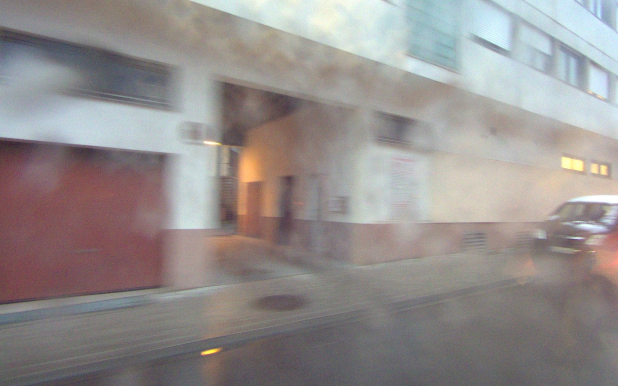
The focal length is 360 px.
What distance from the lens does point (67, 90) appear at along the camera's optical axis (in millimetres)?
5177

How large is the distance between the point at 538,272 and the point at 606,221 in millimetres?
1894

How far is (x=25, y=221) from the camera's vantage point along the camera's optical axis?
16.8 feet

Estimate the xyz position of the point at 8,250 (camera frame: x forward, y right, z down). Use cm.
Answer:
(502, -406, 75)

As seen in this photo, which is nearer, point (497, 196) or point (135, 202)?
point (135, 202)

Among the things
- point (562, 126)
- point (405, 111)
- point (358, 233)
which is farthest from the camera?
point (562, 126)

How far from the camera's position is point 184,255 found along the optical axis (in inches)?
236

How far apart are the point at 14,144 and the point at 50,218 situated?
1.04 metres

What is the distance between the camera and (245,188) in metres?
13.7

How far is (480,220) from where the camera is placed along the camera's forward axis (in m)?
10.6

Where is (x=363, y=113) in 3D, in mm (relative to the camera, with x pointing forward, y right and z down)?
(8122, 1217, -1729)

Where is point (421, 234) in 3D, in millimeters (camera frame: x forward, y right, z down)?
(9180, 2880, 1029)

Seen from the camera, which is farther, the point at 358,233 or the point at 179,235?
the point at 358,233

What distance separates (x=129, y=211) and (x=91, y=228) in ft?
1.84

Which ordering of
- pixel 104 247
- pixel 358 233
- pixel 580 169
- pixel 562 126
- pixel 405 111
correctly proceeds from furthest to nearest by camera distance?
pixel 580 169, pixel 562 126, pixel 405 111, pixel 358 233, pixel 104 247

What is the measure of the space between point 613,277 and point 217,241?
33.1 feet

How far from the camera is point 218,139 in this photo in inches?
526

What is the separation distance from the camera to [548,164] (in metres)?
12.9

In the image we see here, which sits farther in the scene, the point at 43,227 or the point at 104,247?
the point at 104,247

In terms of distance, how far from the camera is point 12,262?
199 inches

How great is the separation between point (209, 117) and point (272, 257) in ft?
12.6

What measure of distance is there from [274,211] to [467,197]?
582 cm

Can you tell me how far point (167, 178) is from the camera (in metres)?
6.07
